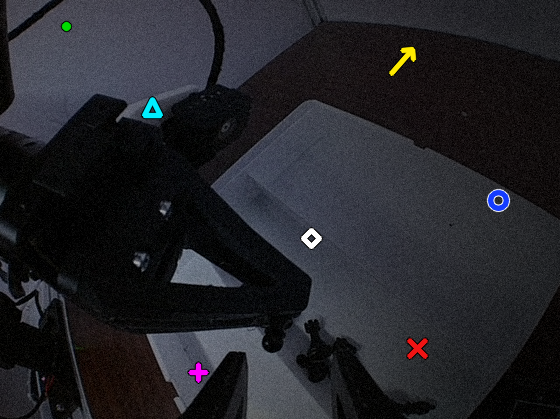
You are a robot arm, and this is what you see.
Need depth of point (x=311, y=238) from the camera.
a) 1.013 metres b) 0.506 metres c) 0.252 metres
c) 0.252 metres

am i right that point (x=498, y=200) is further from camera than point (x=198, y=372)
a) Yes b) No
b) No

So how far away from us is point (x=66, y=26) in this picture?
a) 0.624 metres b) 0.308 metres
b) 0.308 metres

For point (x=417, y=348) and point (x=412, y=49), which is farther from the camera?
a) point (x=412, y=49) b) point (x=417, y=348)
a) point (x=412, y=49)

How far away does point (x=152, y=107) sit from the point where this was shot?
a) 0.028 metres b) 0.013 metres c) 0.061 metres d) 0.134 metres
d) 0.134 metres

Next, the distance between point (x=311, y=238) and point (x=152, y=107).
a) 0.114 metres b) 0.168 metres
b) 0.168 metres

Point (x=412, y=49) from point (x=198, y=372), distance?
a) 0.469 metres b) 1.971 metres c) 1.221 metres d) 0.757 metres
a) 0.469 metres

